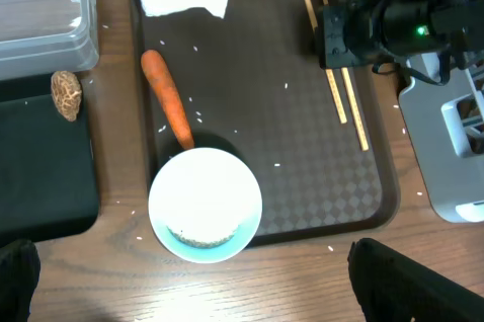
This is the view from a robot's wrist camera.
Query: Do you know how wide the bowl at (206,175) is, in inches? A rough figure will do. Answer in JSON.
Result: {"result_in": 5}
